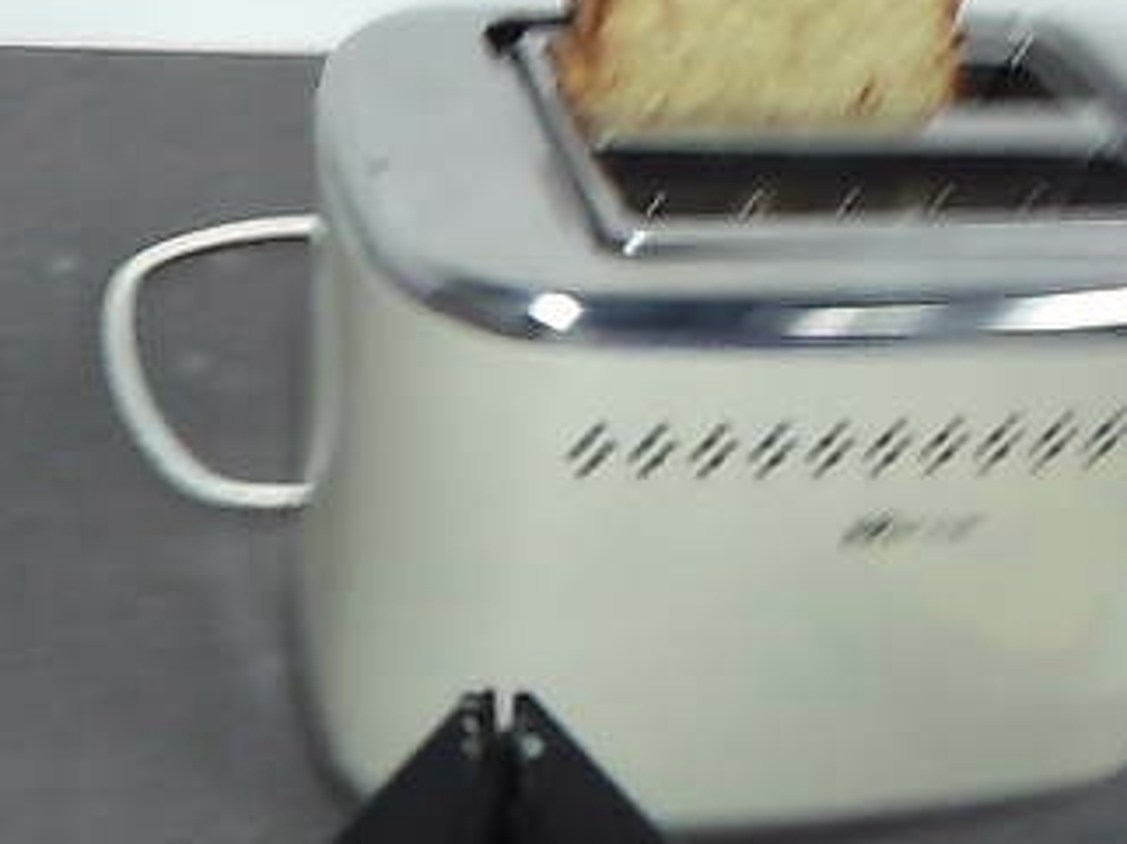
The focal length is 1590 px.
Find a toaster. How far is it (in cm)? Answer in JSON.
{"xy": [848, 460], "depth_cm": 34.7}
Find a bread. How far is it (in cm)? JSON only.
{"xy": [740, 1], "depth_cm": 39.3}
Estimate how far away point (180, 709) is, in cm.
46.2
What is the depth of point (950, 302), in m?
0.334
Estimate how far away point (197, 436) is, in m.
0.564
